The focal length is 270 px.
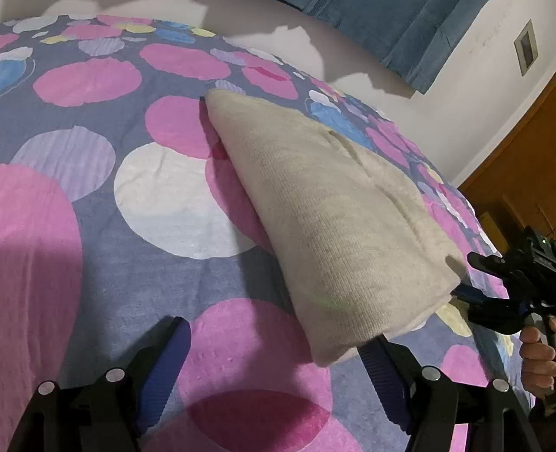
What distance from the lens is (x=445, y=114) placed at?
3.652 ft

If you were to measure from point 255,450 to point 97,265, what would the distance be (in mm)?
108

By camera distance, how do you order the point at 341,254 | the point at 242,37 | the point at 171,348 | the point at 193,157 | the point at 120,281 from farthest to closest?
the point at 242,37 → the point at 193,157 → the point at 341,254 → the point at 120,281 → the point at 171,348

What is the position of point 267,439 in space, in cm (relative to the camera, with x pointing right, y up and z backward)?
(-0.4, -8.8, -8.5)

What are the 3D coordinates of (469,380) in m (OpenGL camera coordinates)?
(0.192, -0.147, -0.180)

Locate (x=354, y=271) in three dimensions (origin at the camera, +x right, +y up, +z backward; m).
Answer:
(0.035, -0.021, -0.119)

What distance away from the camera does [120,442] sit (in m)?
0.04

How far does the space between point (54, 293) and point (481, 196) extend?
2.24m

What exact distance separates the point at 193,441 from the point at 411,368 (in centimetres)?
8.5

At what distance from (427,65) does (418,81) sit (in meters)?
0.08

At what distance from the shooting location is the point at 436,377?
0.212 ft

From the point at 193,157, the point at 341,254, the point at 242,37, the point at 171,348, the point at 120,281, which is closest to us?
the point at 171,348

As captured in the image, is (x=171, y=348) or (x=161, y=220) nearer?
(x=171, y=348)

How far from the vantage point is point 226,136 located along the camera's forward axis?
0.680 ft

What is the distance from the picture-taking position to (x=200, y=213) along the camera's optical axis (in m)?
0.16

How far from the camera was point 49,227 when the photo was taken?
0.328 ft

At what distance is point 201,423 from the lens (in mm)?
80

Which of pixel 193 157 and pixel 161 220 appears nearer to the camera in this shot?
pixel 161 220

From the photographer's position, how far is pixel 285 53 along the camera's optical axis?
2.190 feet

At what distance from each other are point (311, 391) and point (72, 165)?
192mm

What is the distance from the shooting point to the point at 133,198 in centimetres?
14.2

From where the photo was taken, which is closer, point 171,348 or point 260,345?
point 171,348

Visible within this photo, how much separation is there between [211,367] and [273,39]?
785 mm
